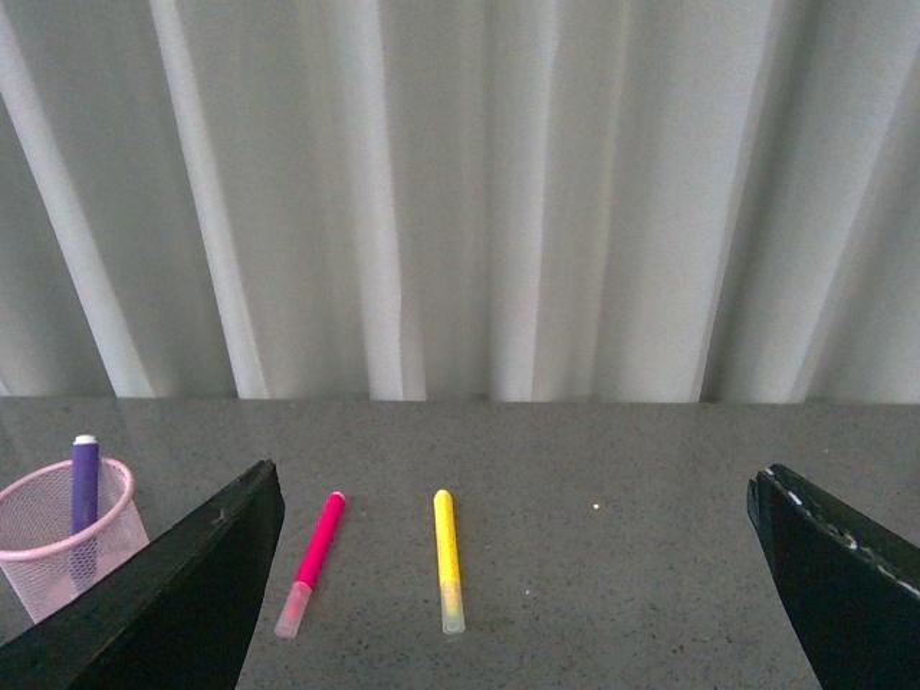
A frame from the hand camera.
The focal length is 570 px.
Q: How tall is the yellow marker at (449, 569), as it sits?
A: around 1.6 cm
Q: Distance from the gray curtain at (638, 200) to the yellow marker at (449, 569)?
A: around 38.2 cm
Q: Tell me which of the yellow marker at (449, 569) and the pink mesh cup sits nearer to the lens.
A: the pink mesh cup
